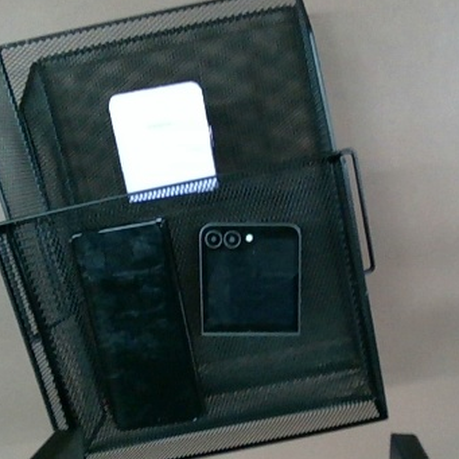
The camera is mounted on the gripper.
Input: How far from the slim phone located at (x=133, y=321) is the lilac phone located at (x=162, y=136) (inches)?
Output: 5.6 in
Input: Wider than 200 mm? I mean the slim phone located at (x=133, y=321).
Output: no
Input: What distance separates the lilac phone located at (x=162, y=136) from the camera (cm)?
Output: 40.4 cm
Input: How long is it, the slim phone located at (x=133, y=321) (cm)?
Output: 15.4 cm
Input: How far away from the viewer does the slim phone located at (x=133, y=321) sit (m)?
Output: 0.380 m
